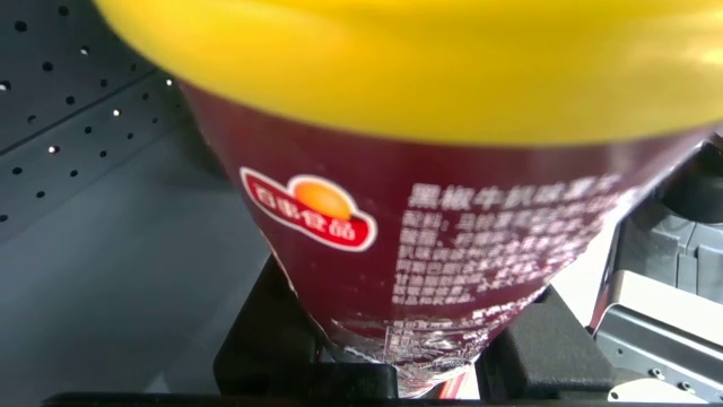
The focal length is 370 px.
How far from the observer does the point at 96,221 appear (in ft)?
0.843

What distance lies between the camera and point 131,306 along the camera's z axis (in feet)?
0.730

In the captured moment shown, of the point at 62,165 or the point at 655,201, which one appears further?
the point at 655,201

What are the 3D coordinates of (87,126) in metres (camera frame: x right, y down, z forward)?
(-0.198, -0.059, 0.264)

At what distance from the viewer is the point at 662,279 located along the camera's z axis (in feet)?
1.351

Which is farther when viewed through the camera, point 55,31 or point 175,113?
point 175,113

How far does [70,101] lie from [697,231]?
0.666 meters

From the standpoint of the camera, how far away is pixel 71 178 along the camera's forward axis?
0.884ft

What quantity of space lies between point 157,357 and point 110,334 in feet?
0.107

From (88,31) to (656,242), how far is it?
60.4 centimetres

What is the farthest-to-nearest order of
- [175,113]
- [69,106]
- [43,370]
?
[175,113] > [69,106] > [43,370]

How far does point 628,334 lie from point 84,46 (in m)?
0.545

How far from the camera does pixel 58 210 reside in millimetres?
259

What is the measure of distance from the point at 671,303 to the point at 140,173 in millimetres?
525

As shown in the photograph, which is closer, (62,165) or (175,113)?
(62,165)

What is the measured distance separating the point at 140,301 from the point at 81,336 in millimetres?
33

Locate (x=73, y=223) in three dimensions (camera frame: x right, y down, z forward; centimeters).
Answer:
(-20.0, 1.1, 25.4)

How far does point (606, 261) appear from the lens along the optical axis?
1.511 ft

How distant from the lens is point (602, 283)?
441mm

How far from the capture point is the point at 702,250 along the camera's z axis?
1.445 ft

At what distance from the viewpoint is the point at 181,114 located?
1.105 ft

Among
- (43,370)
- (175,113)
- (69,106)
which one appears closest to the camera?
(43,370)

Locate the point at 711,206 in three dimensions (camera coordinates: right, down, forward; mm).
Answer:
(436, -2, 453)
